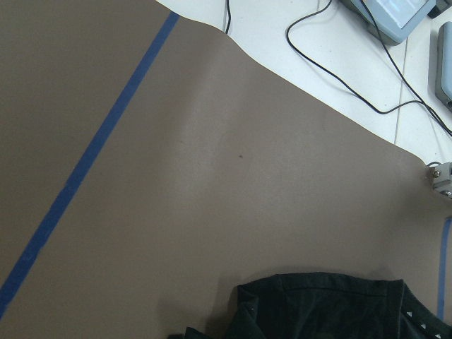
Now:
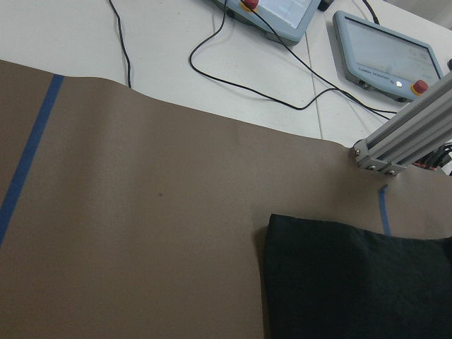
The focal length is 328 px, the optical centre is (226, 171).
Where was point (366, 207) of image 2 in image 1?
[429, 231]
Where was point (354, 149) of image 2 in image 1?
[434, 169]
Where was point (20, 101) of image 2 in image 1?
[137, 28]
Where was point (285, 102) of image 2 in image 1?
[368, 101]
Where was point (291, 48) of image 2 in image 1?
[388, 48]
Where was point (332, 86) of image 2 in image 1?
[419, 99]
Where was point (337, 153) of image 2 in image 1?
[416, 168]
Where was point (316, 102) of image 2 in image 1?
[398, 110]
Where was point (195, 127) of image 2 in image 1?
[287, 101]
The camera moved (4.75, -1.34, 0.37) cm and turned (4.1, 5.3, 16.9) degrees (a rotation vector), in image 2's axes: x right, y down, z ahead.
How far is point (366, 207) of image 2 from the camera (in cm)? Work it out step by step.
Match in image 1: (429, 231)
Lens distortion: small
With the camera's turn undone = (429, 231) rotated by (-4.1, -5.3, -16.9) degrees = (403, 196)
Disparity in x = 403 − 366 = 37 px
Pixels from centre = 403 − 226 = 177 px
Depth = (focal length × move right − pixels from centre × move ahead) ÷ disparity = (328 × 4.75 − 177 × 0.37) ÷ 37 = (1558 − 65.49) ÷ 37 = 1492.51 ÷ 37 = 40.3 cm
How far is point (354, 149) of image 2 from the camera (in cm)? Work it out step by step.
Match in image 1: (434, 169)
Lens distortion: small
With the camera's turn undone = (434, 169) rotated by (-4.1, -5.3, -16.9) degrees = (388, 139)
Disparity in x = 388 − 354 = 34 px
Pixels from centre = 388 − 226 = 162 px
Depth = (focal length × move right − pixels from centre × move ahead) ÷ disparity = (328 × 4.75 − 162 × 0.37) ÷ 34 = (1558 − 59.94) ÷ 34 = 1498.06 ÷ 34 = 44.1 cm
